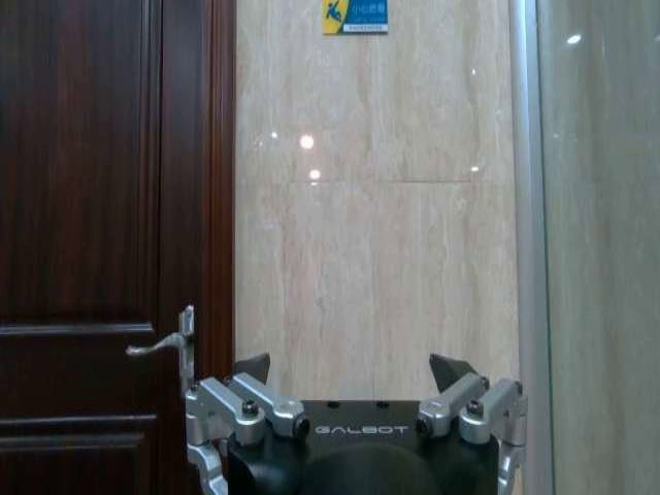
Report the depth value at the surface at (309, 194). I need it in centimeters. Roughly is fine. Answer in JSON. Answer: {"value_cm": 60}
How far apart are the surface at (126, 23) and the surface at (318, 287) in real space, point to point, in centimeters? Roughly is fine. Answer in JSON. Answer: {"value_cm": 59}
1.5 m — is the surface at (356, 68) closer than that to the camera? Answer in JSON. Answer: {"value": true}
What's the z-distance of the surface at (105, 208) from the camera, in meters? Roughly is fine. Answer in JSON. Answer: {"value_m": 0.69}
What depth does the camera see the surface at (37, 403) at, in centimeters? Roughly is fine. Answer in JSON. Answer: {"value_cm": 67}
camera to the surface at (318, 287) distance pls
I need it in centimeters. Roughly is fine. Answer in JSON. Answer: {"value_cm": 59}
